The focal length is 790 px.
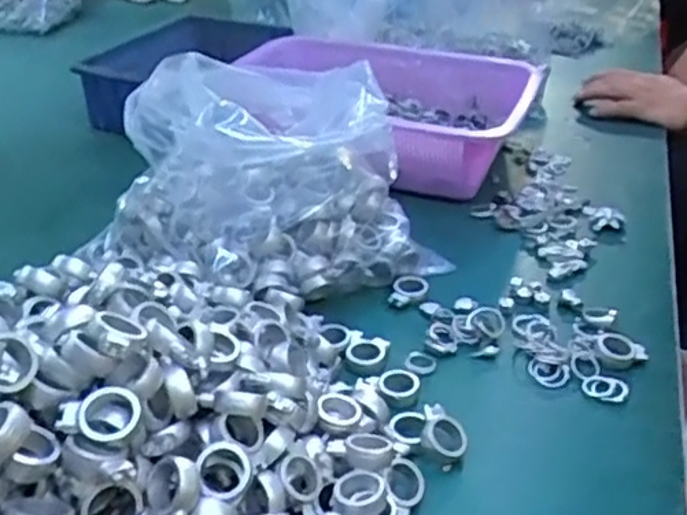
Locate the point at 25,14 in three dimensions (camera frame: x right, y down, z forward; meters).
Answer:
(-0.448, -0.343, 1.136)

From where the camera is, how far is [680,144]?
32.26 inches

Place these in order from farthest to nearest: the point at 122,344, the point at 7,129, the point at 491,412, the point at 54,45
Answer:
the point at 54,45 → the point at 7,129 → the point at 491,412 → the point at 122,344

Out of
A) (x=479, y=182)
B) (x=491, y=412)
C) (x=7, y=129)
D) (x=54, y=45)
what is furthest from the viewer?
(x=54, y=45)

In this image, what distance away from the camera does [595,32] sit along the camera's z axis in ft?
3.127

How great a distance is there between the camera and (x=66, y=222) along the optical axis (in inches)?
26.93

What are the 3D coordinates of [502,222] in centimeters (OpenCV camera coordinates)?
(13.5, -3.0, 65.9)

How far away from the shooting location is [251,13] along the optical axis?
1.013 meters

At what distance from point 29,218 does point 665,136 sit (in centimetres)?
62.0

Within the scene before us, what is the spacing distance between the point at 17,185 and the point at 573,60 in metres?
0.628

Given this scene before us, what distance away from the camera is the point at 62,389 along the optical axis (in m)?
0.359

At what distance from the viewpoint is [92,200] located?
0.699 metres

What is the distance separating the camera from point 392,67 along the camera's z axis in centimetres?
80.8

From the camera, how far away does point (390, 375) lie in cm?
49.0

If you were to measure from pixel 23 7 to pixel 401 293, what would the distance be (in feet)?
2.790

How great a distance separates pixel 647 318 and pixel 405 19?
48.2 cm

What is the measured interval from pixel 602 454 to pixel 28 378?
1.008 feet

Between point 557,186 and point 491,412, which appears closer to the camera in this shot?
point 491,412

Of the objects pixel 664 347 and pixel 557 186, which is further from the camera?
pixel 557 186

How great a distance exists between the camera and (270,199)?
583 mm

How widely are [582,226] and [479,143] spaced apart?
0.112 meters

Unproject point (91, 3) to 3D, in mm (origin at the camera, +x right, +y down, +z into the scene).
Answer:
(-392, -396, 1249)

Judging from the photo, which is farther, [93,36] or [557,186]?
[93,36]
